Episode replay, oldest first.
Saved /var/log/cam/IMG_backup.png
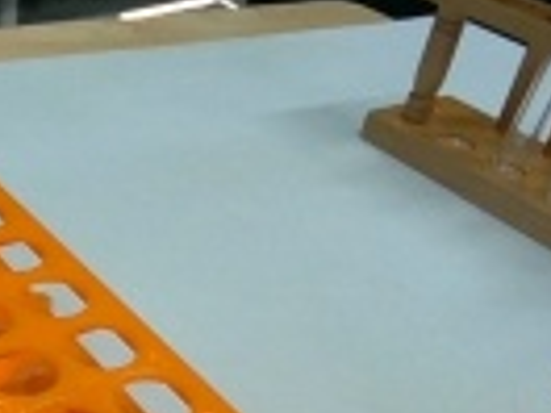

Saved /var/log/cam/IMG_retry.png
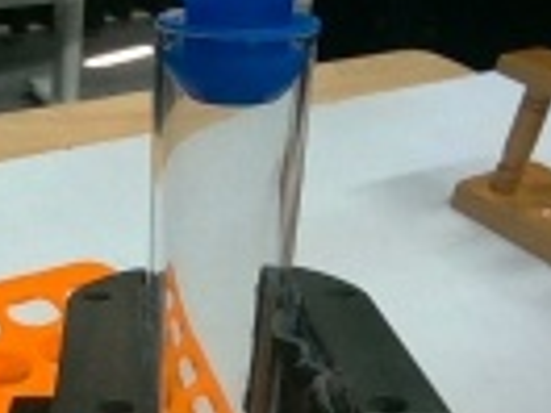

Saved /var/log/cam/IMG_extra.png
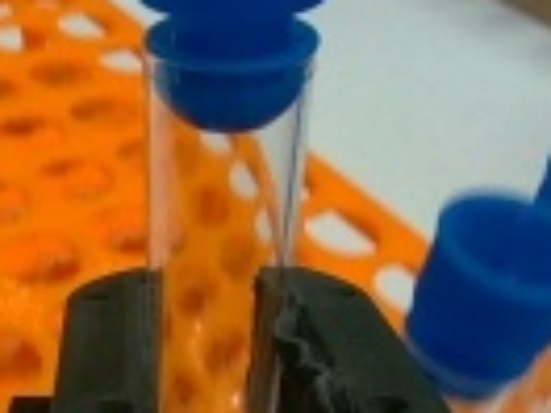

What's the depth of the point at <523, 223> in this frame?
About 0.102 metres from the camera.
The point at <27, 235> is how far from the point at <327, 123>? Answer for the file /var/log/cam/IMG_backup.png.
The distance is about 0.270 metres.
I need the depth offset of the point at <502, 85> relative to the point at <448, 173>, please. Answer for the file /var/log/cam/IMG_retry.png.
by 0.148 metres
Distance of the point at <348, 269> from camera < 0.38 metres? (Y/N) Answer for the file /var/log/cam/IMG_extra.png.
Y
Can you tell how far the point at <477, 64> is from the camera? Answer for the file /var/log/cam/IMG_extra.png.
0.419 metres, roughly.
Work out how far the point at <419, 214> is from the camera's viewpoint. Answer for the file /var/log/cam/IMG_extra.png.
Estimated at 0.317 metres.
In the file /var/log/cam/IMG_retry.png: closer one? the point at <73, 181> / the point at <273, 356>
The point at <273, 356> is nearer.
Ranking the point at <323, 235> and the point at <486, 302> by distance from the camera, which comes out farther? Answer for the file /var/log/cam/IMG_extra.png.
The point at <323, 235>, by depth.
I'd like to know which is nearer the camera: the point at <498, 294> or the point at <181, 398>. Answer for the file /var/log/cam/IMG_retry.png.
The point at <181, 398>, it seems.
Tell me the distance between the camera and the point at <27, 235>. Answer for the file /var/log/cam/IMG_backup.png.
Roughly 0.255 metres from the viewpoint.
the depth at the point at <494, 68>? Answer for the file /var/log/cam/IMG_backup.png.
Somewhere near 0.640 metres.
